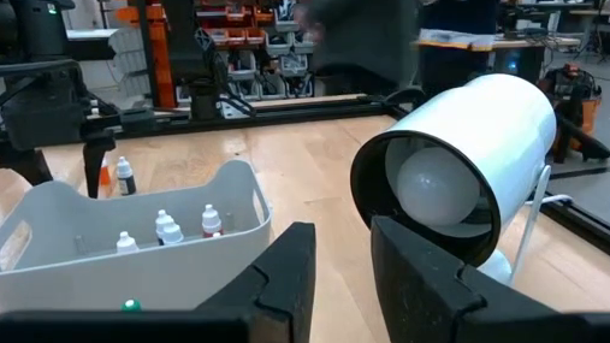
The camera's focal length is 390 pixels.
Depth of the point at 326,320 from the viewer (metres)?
0.311 metres
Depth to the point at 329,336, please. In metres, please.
0.297 metres
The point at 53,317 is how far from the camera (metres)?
0.035 metres
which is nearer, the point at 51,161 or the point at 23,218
The point at 23,218
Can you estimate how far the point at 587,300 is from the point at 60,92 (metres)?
0.469 metres
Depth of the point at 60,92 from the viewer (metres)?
0.317 metres
